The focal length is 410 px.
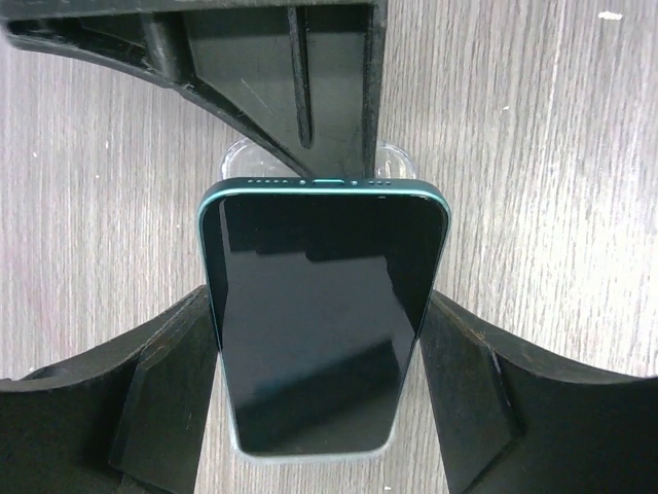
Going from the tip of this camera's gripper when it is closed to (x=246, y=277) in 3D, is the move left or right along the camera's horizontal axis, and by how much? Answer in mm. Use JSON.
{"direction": "left", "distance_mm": 21}

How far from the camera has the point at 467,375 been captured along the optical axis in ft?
0.324

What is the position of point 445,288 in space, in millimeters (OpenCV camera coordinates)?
(58, 20, 201)

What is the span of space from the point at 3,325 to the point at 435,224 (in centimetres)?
33.6

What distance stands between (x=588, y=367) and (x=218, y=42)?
12.2 centimetres

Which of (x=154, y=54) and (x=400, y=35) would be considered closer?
(x=154, y=54)

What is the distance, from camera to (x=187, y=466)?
0.108 metres

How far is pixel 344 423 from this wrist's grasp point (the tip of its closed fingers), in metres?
0.055

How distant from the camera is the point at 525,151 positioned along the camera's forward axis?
0.186 m

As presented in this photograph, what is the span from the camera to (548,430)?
6.4cm

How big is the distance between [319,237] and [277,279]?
0.019 m

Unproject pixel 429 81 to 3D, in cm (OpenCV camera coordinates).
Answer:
(4.9, -8.2, 19.7)

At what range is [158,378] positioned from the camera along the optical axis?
8.9 cm

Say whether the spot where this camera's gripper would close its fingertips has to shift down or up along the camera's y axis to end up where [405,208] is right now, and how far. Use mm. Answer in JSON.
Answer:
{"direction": "up", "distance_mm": 29}

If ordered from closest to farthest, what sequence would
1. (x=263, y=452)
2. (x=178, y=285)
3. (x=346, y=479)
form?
(x=263, y=452), (x=346, y=479), (x=178, y=285)

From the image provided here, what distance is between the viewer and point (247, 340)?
132 millimetres

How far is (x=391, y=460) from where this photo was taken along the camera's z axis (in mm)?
214

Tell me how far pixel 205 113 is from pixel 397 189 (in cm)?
17.2

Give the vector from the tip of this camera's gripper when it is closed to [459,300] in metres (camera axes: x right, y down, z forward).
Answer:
(0.067, 0.007, 0.050)

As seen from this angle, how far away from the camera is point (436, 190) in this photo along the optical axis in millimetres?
108

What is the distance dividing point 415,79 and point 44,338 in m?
0.299

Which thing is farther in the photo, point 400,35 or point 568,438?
point 400,35

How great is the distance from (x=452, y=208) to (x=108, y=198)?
0.214 meters

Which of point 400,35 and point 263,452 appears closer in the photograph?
point 263,452

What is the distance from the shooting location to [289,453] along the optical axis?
0.175 m

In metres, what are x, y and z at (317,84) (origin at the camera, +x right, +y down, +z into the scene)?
(-0.004, -0.050, 0.123)

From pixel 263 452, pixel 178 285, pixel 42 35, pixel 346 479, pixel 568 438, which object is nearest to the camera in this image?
pixel 568 438
